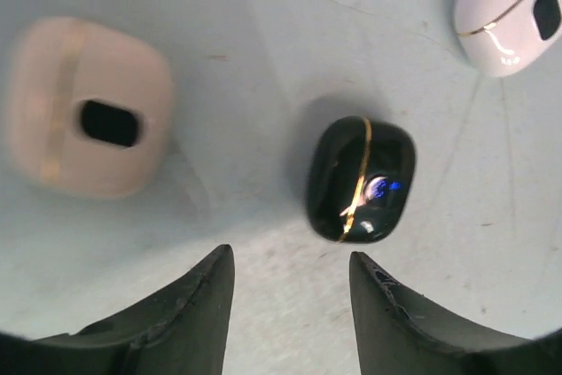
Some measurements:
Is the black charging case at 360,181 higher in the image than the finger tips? yes
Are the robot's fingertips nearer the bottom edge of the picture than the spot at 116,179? yes
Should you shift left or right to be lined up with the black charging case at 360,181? right
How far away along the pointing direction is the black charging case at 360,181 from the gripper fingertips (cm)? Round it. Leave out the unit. 2
